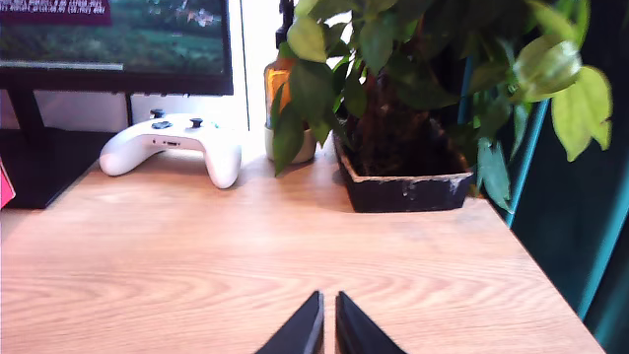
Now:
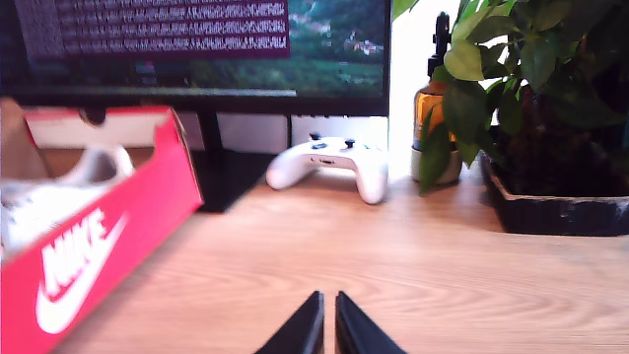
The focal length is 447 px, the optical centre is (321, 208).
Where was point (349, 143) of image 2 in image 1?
[196, 122]
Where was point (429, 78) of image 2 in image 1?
[277, 52]
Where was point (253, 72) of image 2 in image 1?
[67, 41]
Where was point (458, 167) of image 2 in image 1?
[313, 145]
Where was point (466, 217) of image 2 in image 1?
[320, 198]
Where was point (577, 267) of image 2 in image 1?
[417, 244]
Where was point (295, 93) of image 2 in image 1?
[122, 67]
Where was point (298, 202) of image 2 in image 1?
[139, 190]
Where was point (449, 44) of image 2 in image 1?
[294, 18]
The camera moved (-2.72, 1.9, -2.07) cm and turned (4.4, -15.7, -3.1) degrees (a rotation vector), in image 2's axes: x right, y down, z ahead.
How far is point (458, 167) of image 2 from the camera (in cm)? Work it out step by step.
Same point in image 1: (313, 145)
Lens distortion: small
With the camera's turn undone = (313, 145) rotated by (-4.4, 15.7, 3.1) degrees = (440, 181)
Disparity in x = 440 - 458 = -18 px
Pixels from centre = 440 - 321 = 119 px
Depth = (focal length × move right - pixels from centre × move ahead) / disparity = (447 × (-2.72) - 119 × (-2.07)) / (-18) = (-1215.84 - (-246.33)) / (-18) = -969.51 / (-18) = 53.9 cm
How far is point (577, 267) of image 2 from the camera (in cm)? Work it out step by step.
Same point in image 1: (417, 244)
Lens distortion: small
With the camera's turn undone = (417, 244) rotated by (-4.4, 15.7, 3.1) degrees = (555, 294)
Disparity in y = 294 - 267 = 27 px
Pixels from centre = 294 - 208 = 86 px
Depth = (focal length × move down - pixels from centre × move ahead) / disparity = (447 × 1.9 - 86 × (-2.07)) / 27 = (849.3 - (-178.02)) / 27 = 1027.32 / 27 = 38.0 cm
